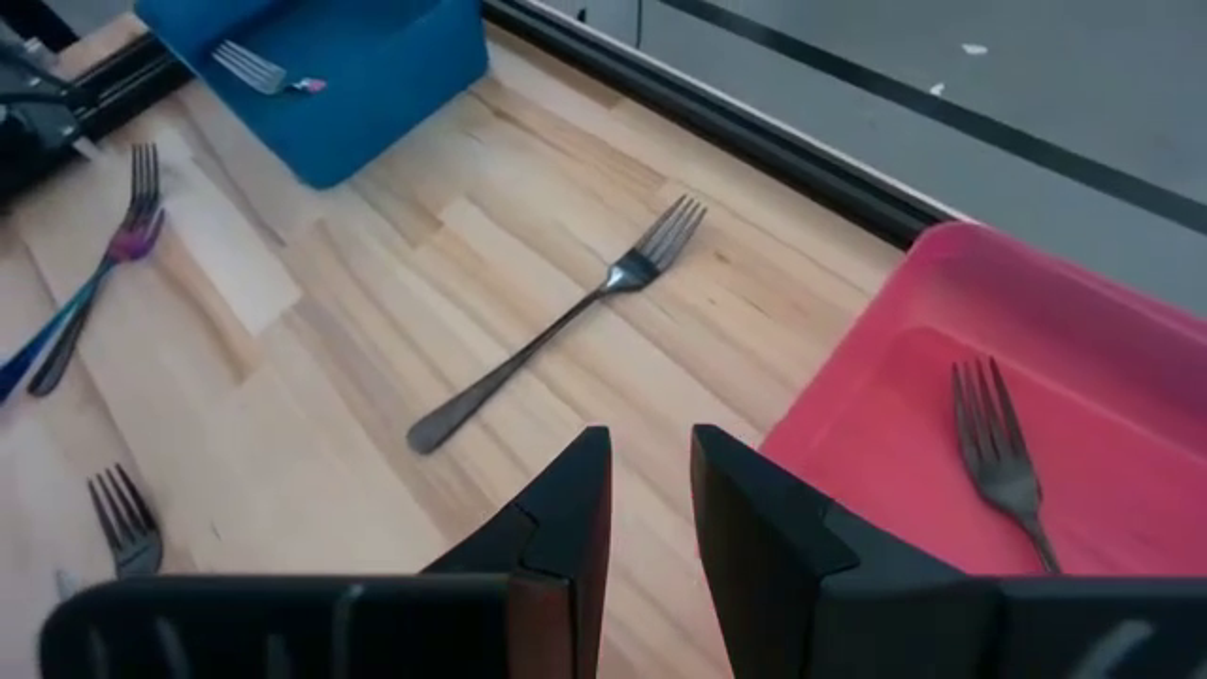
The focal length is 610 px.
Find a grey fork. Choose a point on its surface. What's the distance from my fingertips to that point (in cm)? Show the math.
Where the fingertips would meet: at (658, 449), depth ≈ 10.9 cm
Grey fork: at (994, 453), depth ≈ 26.5 cm
Forward = object depth - fingertip depth = 26.5 - 10.9 = 15.6 cm
Right of the fingertips ≈ 16.3 cm
Down from the fingertips ≈ 2.9 cm
Distance = √(forward² + right² + down²) = √(15.6² + 16.3² + 2.9²) = 22.7 cm
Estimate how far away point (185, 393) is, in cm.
37.3
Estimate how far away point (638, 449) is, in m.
0.302
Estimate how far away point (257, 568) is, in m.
0.308
